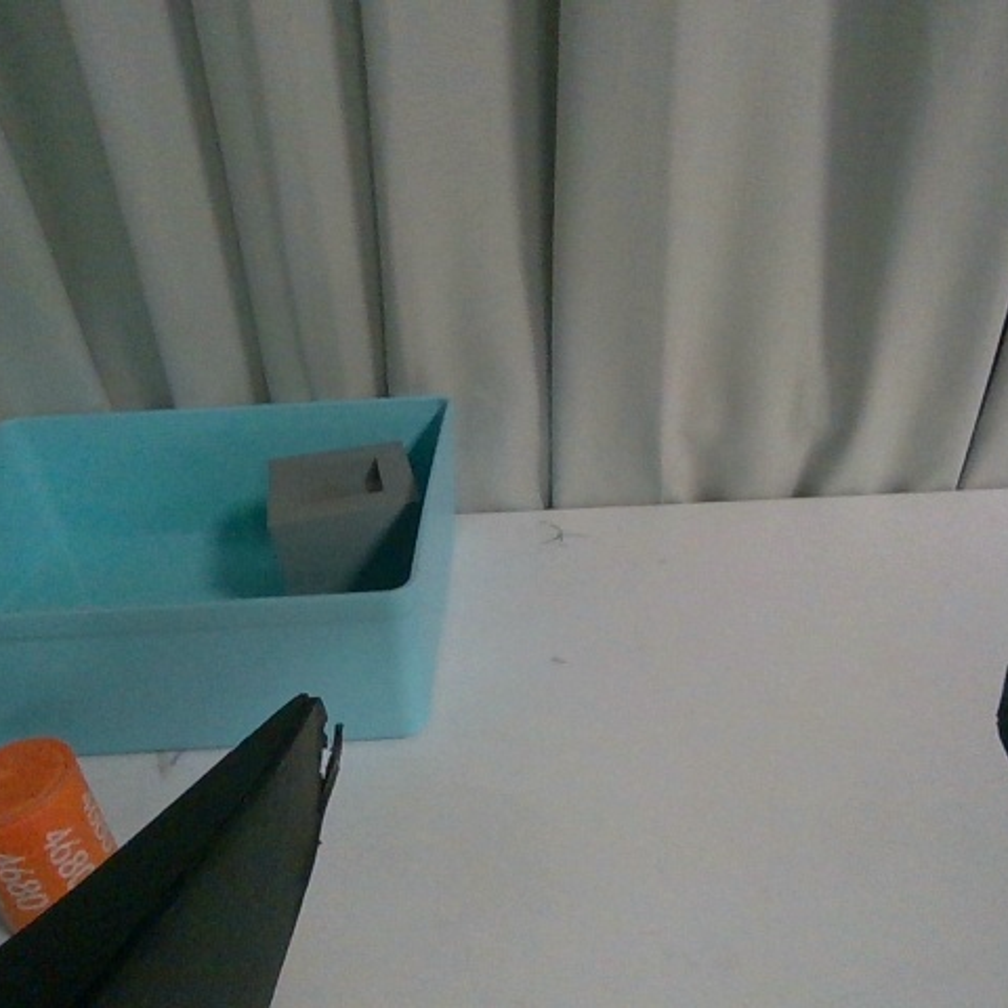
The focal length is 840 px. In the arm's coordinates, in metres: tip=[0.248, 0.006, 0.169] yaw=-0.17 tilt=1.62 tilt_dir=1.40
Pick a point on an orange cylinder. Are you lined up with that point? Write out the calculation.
Orange cylinder: pixel (24, 813)
Where the gripper would land if lowered vertically: below the image
Gap right in the image ≈ -0.221 m
Gap up in the image ≈ 0.150 m
Image right, in the arm's axes = (cos(yaw), sin(yaw)) = (cos(-0.17), sin(-0.17)) = (0.986, -0.169)
Image up, in the arm's axes = (-sin(yaw), cos(yaw)) = (0.169, 0.986)
Move = gap right · image right + gap up · image up = -0.221 · (0.986, -0.169) + 0.150 · (0.169, 0.986) = (-0.193, 0.185) m
New position = tip + move = (0.248, 0.006) + (-0.193, 0.185) = (0.055, 0.191) m
Length of the move = √((-0.193)² + 0.185²) = 0.267 m
Lined up (within 0.02 m)? 0.267 ≥ 0.02, so no
